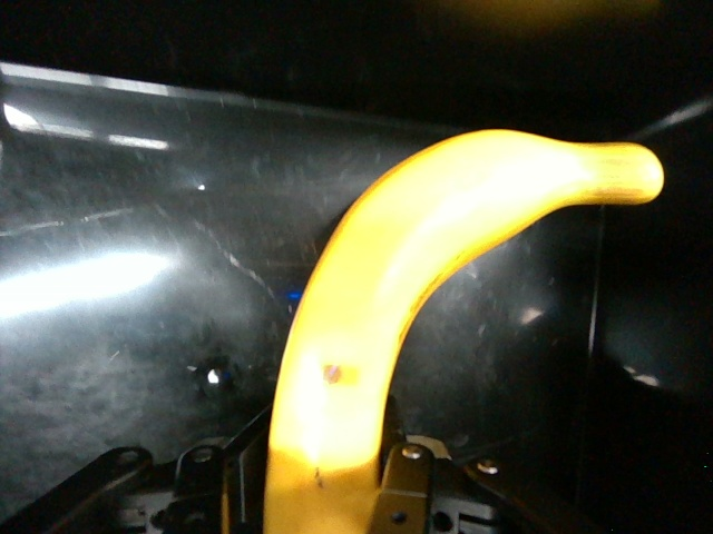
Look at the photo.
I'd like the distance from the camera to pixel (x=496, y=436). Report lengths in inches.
6.9
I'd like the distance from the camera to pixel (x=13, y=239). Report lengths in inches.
6.2
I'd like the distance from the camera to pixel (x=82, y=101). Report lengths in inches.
6.3
